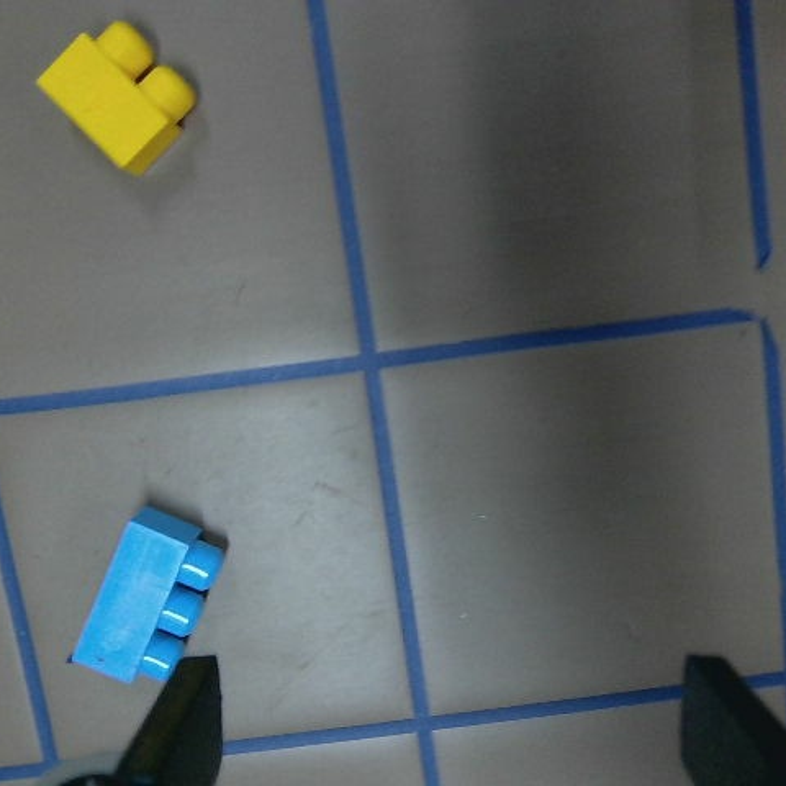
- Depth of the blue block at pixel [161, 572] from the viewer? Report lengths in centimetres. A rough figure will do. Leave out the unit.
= 44
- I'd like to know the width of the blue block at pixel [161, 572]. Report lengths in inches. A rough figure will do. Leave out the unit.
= 2
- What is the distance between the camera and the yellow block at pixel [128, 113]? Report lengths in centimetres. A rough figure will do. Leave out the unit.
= 40
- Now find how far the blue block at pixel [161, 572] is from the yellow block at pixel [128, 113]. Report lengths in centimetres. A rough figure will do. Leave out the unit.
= 25
